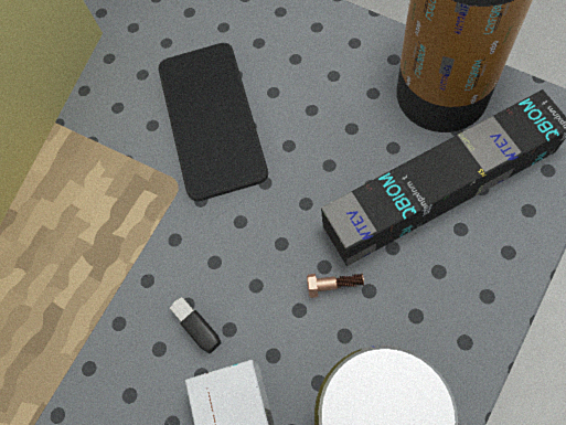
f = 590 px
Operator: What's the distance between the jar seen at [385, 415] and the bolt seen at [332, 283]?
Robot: ~13.7 cm.
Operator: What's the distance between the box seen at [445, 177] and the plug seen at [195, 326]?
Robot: ~20.9 cm.
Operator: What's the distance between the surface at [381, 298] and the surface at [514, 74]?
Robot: ~22.3 cm.
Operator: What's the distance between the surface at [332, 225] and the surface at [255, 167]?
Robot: ~9.5 cm.
